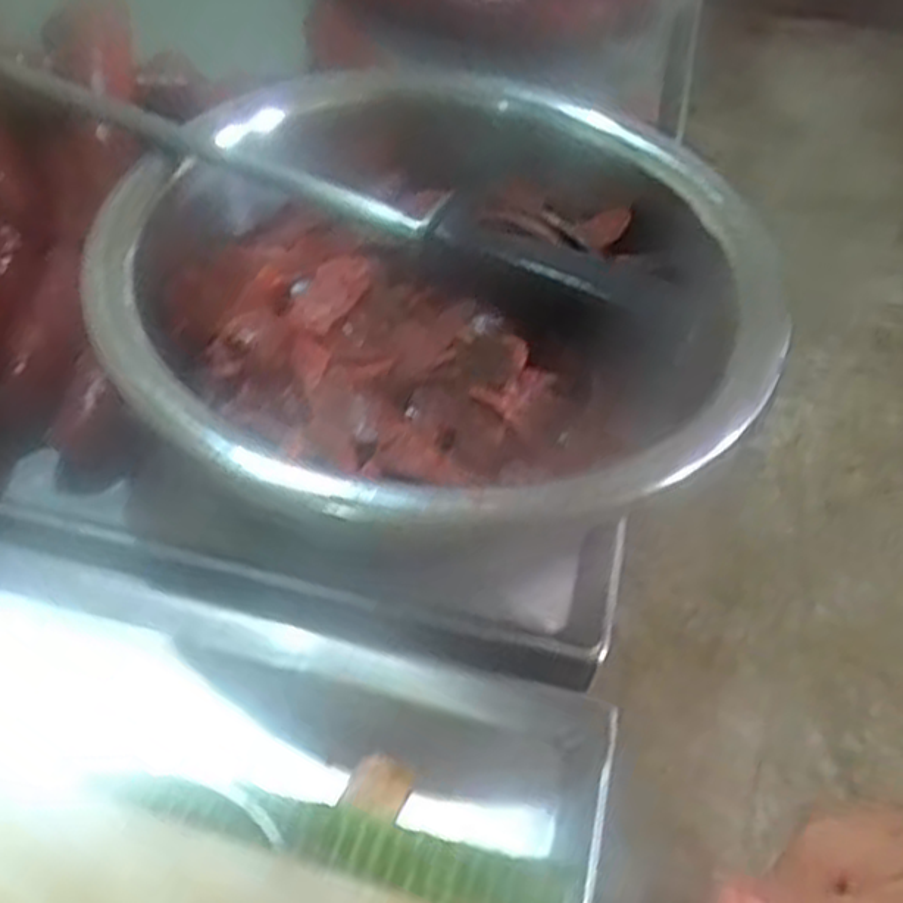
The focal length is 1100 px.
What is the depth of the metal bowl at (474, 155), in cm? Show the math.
Endpoints: (82, 303), (787, 303)
Real span ≈ 31.6 cm
Span in the image = 787 − 82 = 705 px
Distance = focal length × real span ÷ span in the image = 1100 × 31.6 ÷ 705 = 49.3 cm
